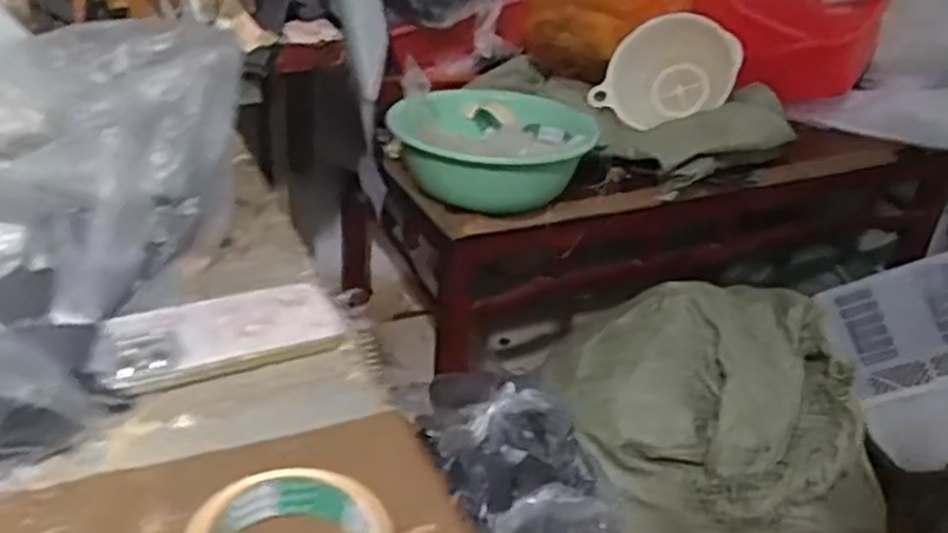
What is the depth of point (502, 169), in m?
1.231
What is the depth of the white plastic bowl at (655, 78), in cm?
152.8
